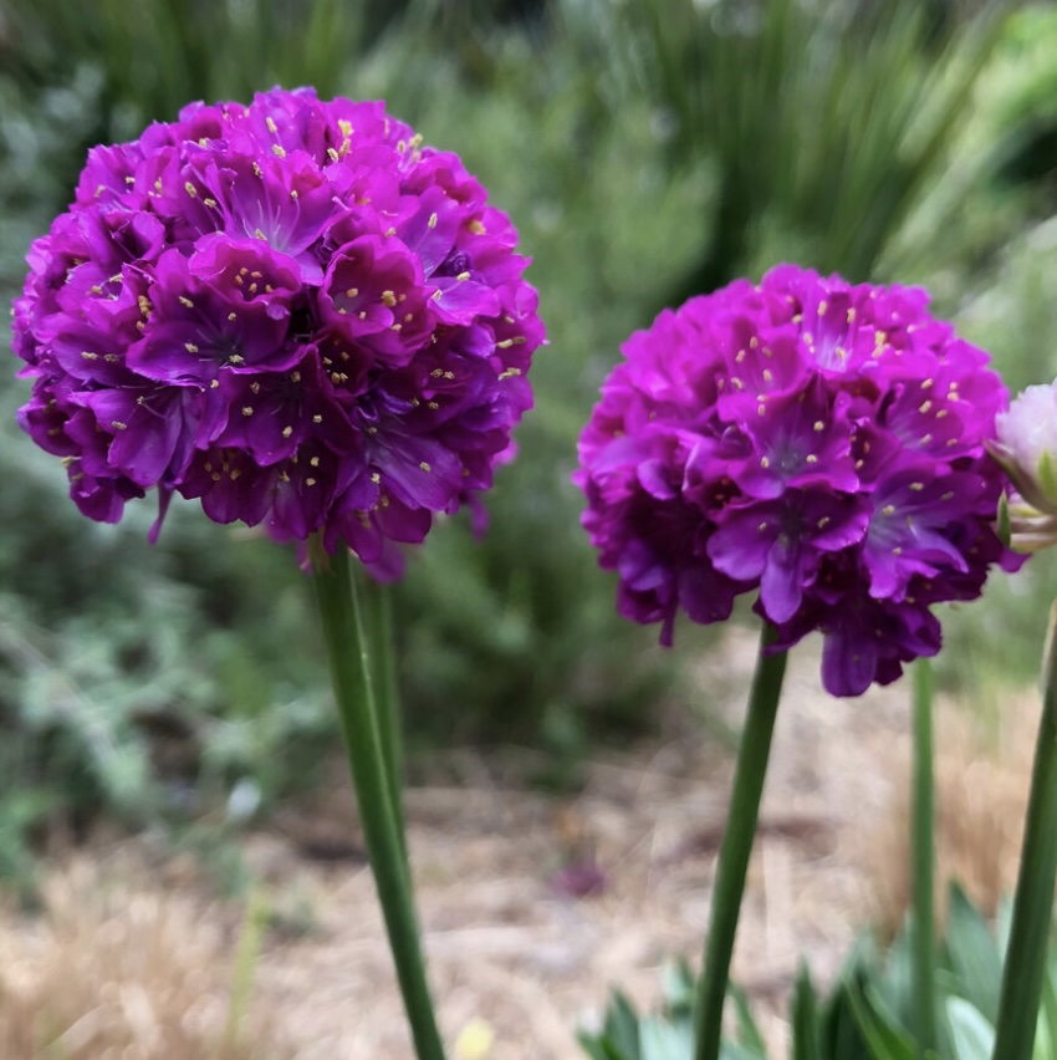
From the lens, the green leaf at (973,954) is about 0.245 m away.
